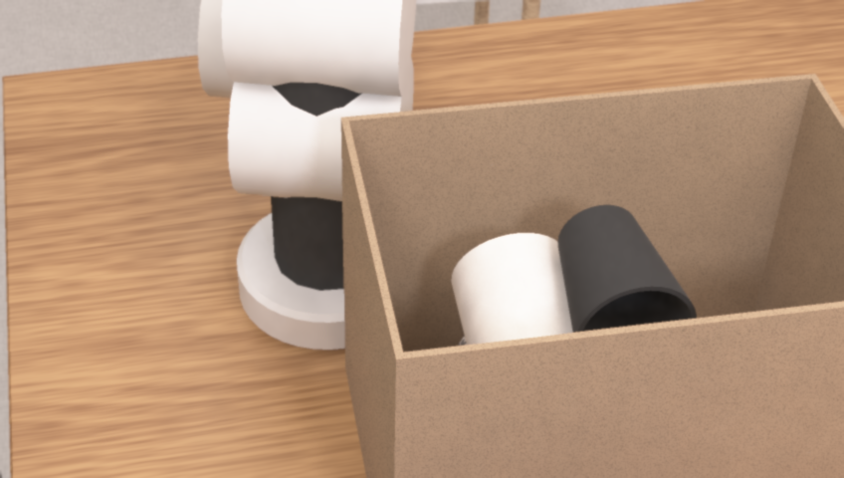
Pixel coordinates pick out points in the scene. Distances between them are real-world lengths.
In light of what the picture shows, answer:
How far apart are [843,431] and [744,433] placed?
2.43 inches

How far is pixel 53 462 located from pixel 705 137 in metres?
0.471

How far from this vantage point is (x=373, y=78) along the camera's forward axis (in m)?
0.896

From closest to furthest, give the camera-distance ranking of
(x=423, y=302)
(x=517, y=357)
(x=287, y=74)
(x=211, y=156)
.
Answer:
(x=517, y=357), (x=287, y=74), (x=423, y=302), (x=211, y=156)

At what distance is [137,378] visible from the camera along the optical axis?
3.296 ft

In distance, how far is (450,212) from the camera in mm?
930

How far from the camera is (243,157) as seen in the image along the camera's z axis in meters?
0.936

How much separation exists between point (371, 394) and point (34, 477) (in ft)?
0.798

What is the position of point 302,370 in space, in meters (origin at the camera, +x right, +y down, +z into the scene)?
(-0.084, 0.092, 1.014)

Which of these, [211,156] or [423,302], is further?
[211,156]

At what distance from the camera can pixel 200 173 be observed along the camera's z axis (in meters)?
1.170

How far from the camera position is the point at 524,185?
3.038 ft

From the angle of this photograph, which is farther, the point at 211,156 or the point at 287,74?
the point at 211,156

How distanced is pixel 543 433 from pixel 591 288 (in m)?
0.085

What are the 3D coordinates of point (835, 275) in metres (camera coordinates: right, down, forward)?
(0.257, 0.023, 0.904)

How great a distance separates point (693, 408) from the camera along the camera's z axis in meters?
0.792

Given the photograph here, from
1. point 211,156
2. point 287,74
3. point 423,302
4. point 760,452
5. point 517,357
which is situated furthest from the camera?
point 211,156

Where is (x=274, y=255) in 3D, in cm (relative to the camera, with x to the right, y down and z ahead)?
(-10.6, 1.2, 104.6)

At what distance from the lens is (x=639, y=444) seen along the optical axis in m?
0.805

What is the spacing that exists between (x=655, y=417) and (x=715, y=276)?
0.247 metres

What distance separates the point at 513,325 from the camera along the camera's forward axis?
834 mm

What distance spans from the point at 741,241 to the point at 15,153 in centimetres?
58.5
